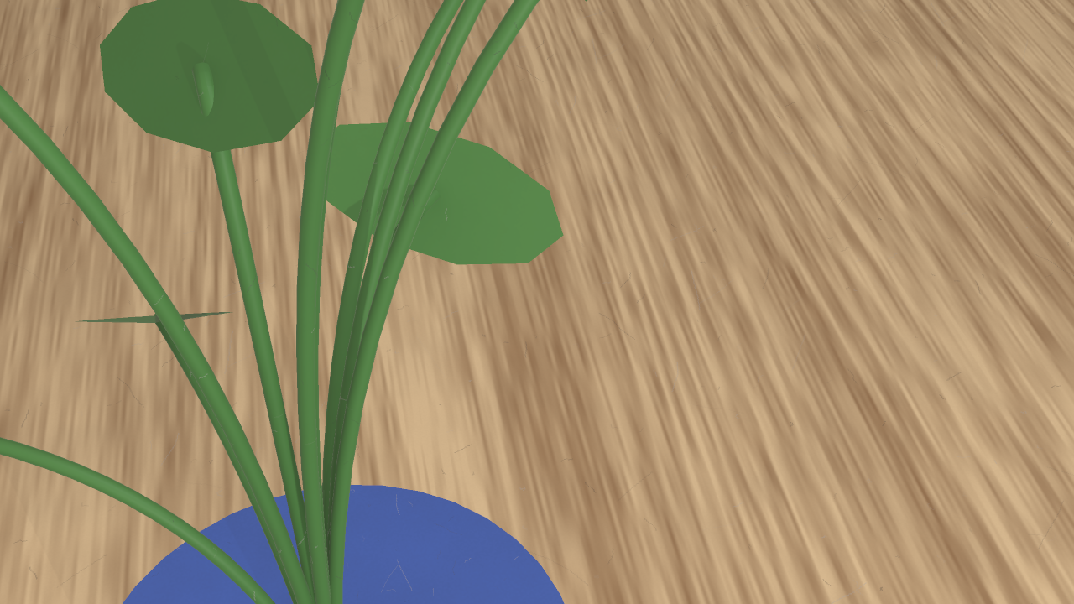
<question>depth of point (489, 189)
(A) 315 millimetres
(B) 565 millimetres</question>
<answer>A</answer>
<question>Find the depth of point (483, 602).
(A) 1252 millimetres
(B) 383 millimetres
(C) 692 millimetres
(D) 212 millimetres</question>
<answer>B</answer>
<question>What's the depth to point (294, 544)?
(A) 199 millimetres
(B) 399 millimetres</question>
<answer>B</answer>
